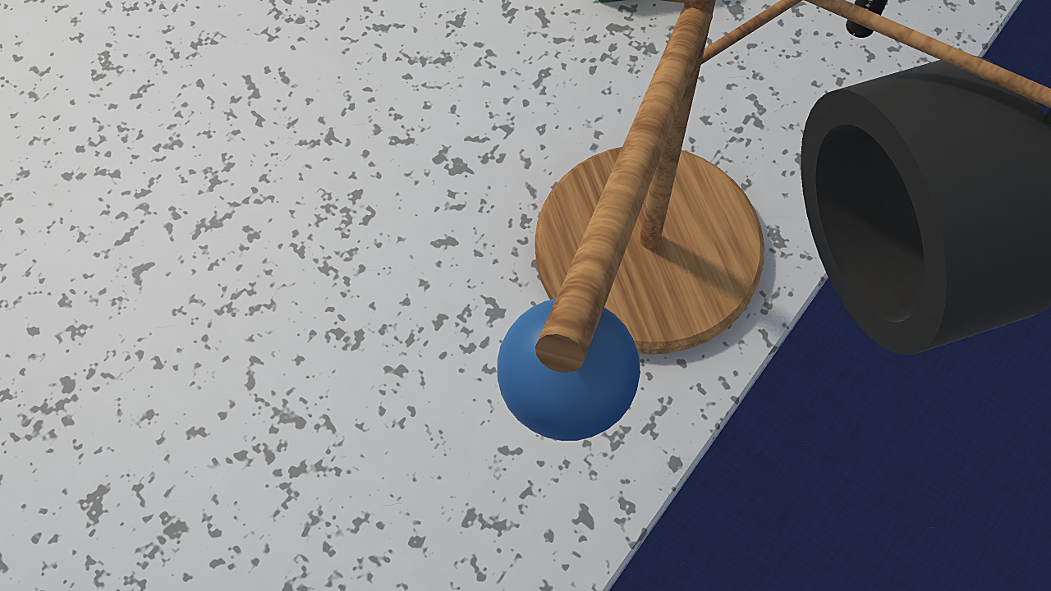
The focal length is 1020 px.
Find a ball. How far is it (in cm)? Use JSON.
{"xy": [572, 392], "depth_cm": 26.4}
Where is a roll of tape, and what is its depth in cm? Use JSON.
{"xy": [957, 194], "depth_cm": 32.7}
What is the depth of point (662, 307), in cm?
56.4
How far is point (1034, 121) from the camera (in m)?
0.334
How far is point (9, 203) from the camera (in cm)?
61.4
